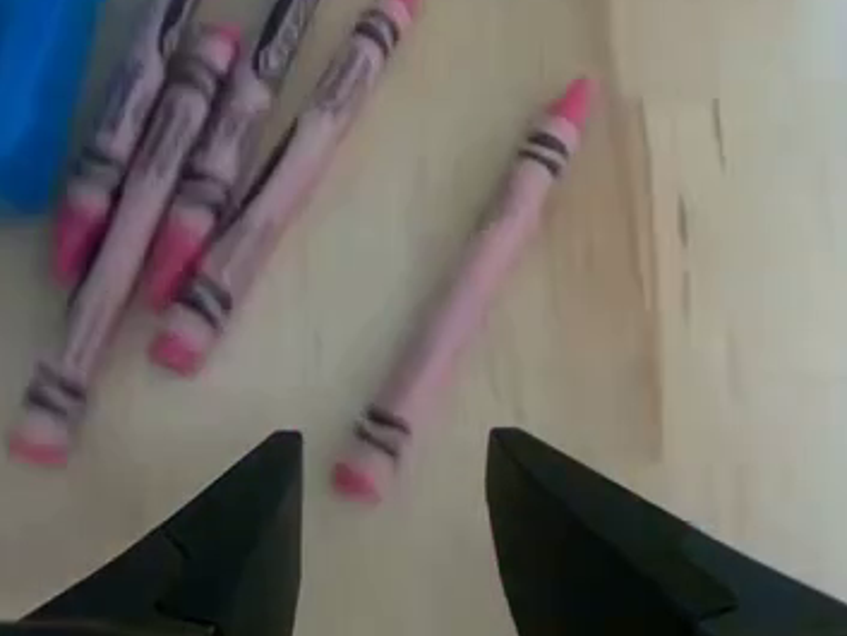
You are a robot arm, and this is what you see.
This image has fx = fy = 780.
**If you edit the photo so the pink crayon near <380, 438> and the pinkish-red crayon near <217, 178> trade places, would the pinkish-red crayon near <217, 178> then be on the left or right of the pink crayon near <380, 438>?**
Right.

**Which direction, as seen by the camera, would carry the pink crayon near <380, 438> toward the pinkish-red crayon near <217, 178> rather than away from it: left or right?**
Left.

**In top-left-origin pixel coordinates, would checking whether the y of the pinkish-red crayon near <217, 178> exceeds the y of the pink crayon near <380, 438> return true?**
No.

